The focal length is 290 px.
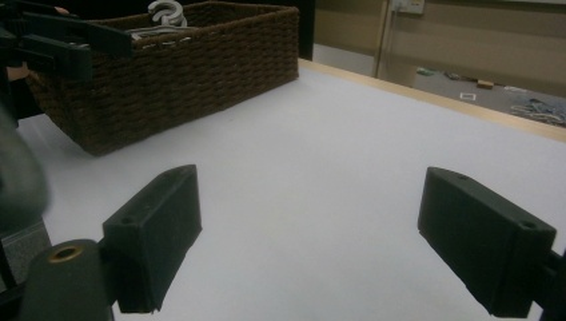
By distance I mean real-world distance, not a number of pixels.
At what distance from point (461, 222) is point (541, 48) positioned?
1625 millimetres

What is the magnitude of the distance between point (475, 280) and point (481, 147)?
33.7 centimetres

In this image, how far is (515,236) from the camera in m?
0.063

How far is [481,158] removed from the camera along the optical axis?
1.085 feet

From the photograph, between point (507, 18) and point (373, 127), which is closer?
point (373, 127)

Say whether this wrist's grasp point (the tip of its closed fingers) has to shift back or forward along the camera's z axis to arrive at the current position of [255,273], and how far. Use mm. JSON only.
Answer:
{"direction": "forward", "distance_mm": 109}

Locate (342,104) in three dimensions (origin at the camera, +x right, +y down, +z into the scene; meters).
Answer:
(0.096, -0.089, 0.457)

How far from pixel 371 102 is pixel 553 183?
246 millimetres

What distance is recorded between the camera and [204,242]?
0.246 metres

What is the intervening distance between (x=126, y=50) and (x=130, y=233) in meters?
0.281

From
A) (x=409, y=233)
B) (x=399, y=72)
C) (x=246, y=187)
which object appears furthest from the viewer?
(x=399, y=72)

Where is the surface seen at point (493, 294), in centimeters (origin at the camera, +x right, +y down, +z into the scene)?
(5.0, 3.1, 6.7)

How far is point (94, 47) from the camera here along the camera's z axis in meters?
0.276

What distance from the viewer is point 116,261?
6.6 cm

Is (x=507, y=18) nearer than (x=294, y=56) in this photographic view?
No

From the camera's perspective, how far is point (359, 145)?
0.361 metres

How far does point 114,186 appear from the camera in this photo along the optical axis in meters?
0.309

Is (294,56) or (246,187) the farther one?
(294,56)

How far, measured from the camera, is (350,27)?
177.5 centimetres

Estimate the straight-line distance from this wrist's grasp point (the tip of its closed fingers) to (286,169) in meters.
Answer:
0.213

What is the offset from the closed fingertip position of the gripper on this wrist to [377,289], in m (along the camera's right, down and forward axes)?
(0.059, 0.083, 0.095)

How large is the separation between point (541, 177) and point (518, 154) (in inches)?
1.71

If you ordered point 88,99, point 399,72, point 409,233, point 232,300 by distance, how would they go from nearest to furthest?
point 232,300
point 409,233
point 88,99
point 399,72

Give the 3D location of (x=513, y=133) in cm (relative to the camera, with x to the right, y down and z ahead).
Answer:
(30.2, -3.7, 37.4)

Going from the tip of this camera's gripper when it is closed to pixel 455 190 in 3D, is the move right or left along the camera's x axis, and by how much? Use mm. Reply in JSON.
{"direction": "right", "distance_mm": 40}

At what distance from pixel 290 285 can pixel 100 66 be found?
1.006 feet

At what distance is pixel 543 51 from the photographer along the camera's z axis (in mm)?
1218
